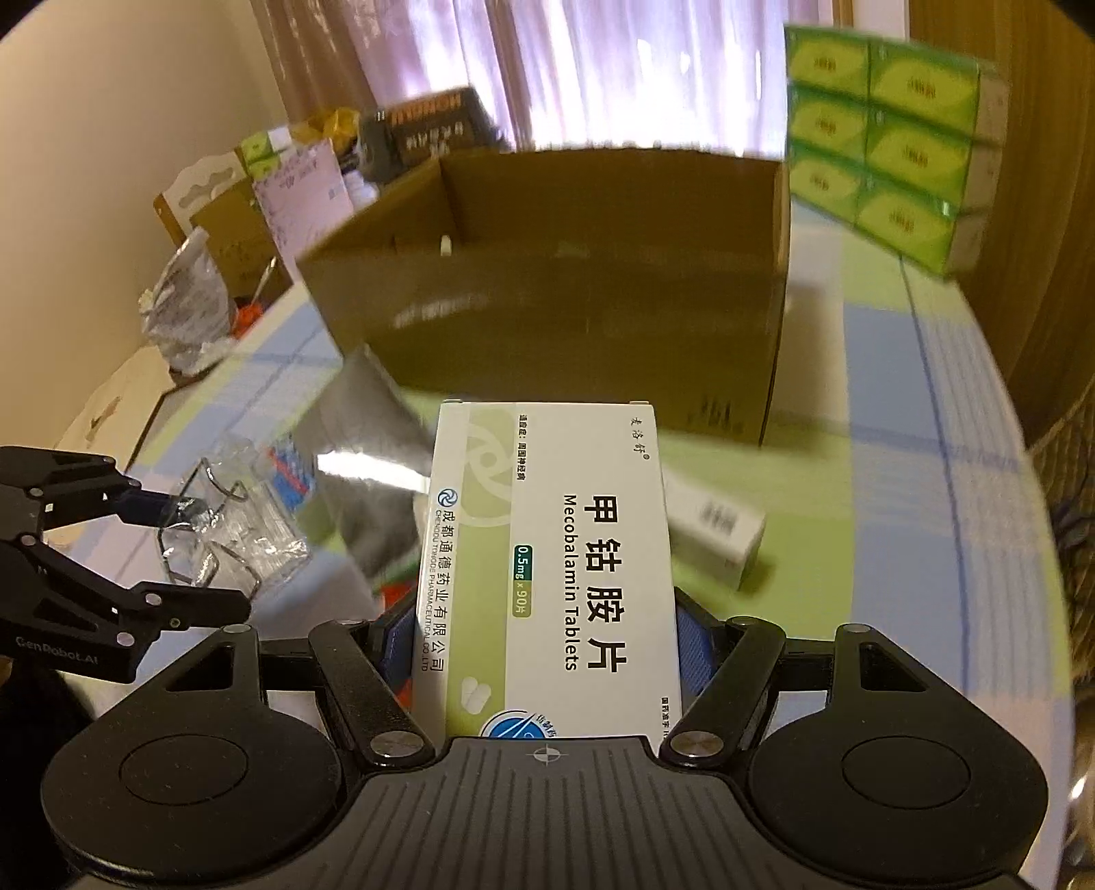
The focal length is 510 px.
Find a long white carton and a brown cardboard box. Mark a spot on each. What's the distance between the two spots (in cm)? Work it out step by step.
Long white carton: at (545, 585), depth: about 12.2 cm
Brown cardboard box: at (599, 273), depth: about 25.1 cm
Gap in the image plane: about 13.4 cm
Depth gap = 25.1 - 12.2 = 12.9 cm
Distance = sqrt(gap in the image plane^2 + depth gap^2) = sqrt(13.4^2 + 12.9^2) = 18.6 cm
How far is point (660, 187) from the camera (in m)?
0.387
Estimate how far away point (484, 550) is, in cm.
12.6
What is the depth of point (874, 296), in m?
0.394
